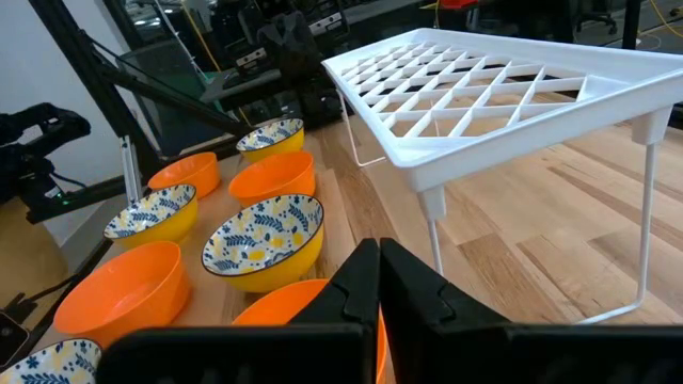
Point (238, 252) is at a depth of 366 mm.
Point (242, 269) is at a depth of 360 mm.
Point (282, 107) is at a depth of 772 mm.
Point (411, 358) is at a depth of 68 mm.
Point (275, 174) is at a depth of 523 mm.
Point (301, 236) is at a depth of 380 mm.
